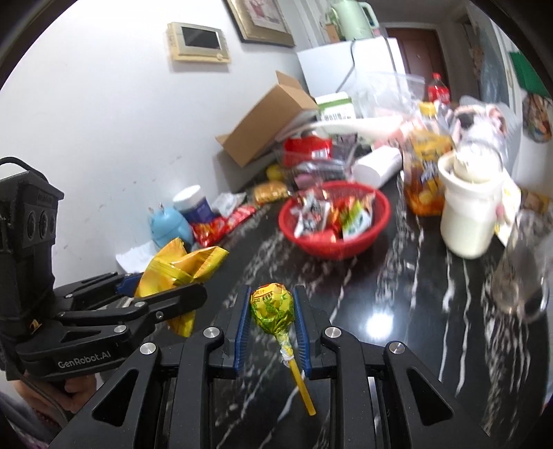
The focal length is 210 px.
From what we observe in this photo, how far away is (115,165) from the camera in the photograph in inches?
13.73

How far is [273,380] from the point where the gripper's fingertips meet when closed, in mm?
147

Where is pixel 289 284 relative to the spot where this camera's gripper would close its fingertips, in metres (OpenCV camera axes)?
(0.025, 0.035, 0.182)

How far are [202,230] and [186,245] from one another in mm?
49

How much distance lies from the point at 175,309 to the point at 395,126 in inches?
24.31

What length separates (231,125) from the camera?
61.9 cm

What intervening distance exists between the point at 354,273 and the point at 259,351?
17.1 cm

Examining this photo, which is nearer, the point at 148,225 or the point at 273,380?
the point at 273,380

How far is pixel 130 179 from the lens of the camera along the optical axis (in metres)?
0.38

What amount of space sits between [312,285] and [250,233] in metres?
0.20

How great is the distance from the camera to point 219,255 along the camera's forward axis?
15.6 centimetres

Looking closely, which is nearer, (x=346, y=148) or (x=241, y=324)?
(x=241, y=324)

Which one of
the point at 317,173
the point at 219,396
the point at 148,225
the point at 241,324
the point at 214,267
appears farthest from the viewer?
the point at 317,173

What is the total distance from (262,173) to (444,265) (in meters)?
0.63

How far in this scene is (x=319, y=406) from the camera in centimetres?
16.3

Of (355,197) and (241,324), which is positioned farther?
(355,197)

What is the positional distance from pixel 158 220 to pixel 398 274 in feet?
1.47

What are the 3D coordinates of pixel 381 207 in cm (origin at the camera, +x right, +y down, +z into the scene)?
(17.5, -4.5, 30.7)

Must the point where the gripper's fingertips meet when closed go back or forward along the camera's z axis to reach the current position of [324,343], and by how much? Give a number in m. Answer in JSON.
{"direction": "back", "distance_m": 0.054}

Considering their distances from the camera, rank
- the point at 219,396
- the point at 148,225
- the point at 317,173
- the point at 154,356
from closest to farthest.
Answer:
the point at 154,356, the point at 219,396, the point at 148,225, the point at 317,173

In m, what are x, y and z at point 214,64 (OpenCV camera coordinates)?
(-0.187, -0.557, 0.505)

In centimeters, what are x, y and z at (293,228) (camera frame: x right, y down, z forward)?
(3.6, -1.3, 35.2)

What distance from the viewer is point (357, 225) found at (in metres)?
0.27

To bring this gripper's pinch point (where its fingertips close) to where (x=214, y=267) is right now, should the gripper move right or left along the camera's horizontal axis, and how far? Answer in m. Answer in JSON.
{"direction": "left", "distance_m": 0.044}

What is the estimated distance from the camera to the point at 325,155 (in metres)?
0.51

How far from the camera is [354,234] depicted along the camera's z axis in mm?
269

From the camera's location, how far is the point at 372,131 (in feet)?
1.71
